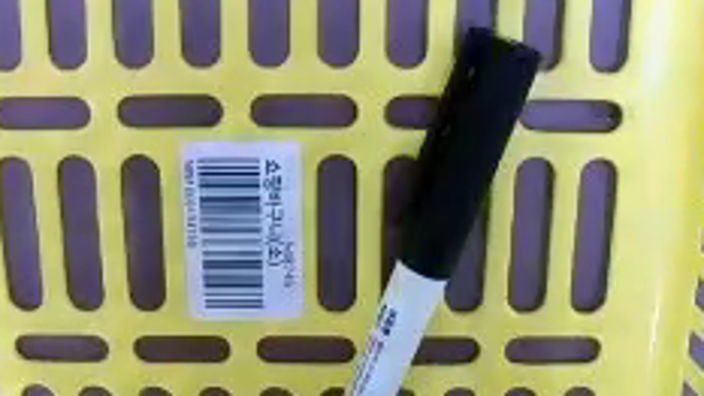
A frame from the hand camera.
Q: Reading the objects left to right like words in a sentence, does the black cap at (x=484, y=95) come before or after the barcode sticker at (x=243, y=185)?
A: After
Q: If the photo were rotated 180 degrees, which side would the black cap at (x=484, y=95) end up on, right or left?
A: Left
